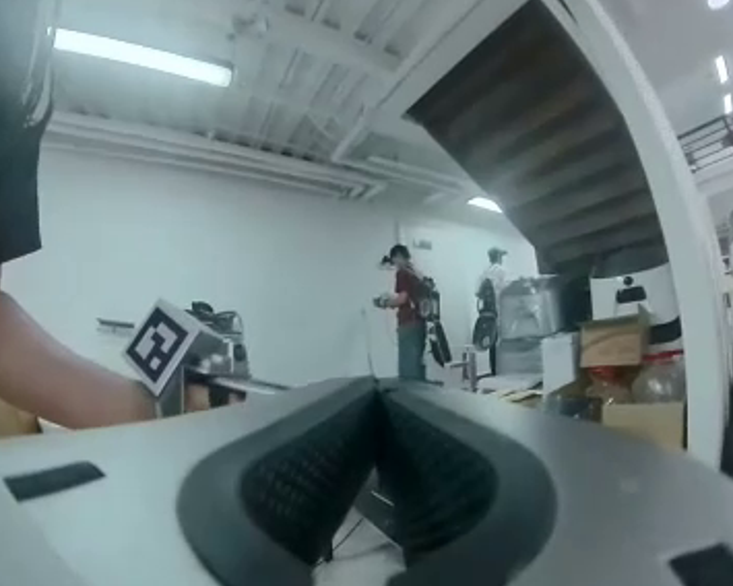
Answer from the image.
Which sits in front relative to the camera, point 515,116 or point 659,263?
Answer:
point 659,263
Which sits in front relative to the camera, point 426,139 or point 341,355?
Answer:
point 426,139
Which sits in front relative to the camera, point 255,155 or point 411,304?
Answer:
point 255,155
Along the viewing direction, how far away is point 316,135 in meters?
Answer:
2.7
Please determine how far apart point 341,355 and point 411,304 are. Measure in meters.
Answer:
0.9
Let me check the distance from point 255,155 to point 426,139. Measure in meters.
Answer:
1.5
